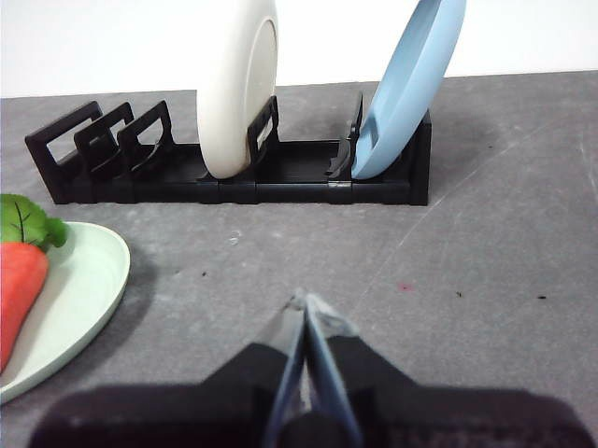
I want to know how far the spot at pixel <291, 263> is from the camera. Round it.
34 cm
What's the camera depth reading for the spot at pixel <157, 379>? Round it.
26 cm
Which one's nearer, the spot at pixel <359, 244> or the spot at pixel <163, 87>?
The spot at pixel <359, 244>
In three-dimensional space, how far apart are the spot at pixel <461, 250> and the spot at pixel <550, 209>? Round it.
10 cm
